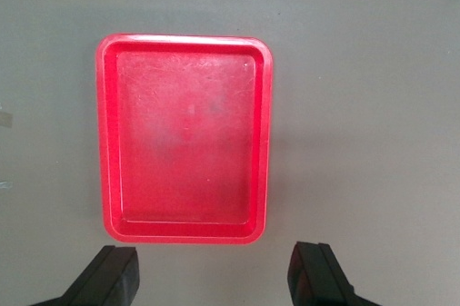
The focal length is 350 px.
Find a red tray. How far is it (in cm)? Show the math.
Location: (184, 100)
Edges: (180, 242), (185, 37)
Apparent size = √((185 − 180)² + (242 − 37)²) = 205 px
True size ≈ 33.0 cm
Distance = focal length × true size ÷ apparent size = 350 × 33.0 ÷ 205 = 56.3 cm
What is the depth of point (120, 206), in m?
0.59
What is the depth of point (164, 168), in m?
0.59
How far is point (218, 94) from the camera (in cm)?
56.5
